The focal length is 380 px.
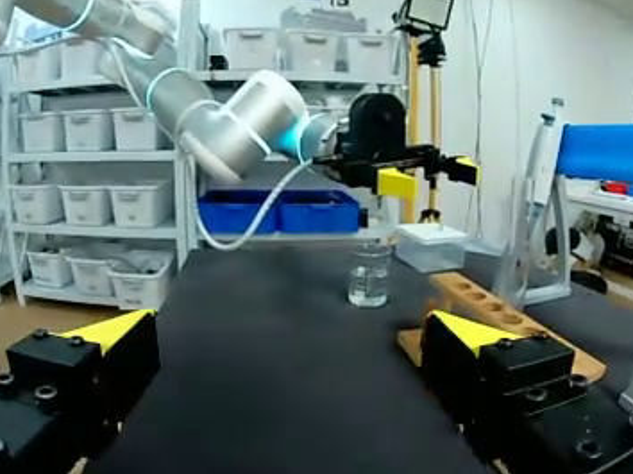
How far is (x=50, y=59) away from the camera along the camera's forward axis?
1.583m

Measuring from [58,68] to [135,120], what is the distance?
0.631 metres

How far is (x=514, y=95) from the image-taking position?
2568 millimetres

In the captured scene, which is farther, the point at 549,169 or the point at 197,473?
the point at 549,169

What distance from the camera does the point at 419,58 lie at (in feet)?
6.717

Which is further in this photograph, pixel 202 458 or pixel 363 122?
pixel 363 122

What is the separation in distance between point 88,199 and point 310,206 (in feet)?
4.004

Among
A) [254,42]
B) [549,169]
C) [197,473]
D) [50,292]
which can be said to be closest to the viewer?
[197,473]

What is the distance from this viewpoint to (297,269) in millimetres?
710

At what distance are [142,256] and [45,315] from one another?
2.419 feet

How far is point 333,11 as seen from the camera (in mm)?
2234

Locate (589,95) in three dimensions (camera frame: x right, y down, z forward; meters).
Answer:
(2.622, -1.207, 2.697)

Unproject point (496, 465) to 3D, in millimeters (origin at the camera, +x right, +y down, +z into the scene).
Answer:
(138, 181, 227)

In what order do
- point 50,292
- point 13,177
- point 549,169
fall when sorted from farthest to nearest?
point 13,177, point 50,292, point 549,169

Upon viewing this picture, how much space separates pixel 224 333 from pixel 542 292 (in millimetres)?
477

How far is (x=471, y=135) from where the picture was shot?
8.438ft

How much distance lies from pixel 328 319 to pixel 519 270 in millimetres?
270

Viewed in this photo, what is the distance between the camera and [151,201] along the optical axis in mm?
1839

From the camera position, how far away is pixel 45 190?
67.93 inches

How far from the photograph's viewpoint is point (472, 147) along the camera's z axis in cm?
259.3

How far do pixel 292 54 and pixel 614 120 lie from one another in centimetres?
333.5

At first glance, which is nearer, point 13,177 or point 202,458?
point 202,458

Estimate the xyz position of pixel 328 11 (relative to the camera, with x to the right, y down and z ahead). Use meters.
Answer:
(0.097, -1.515, 2.229)
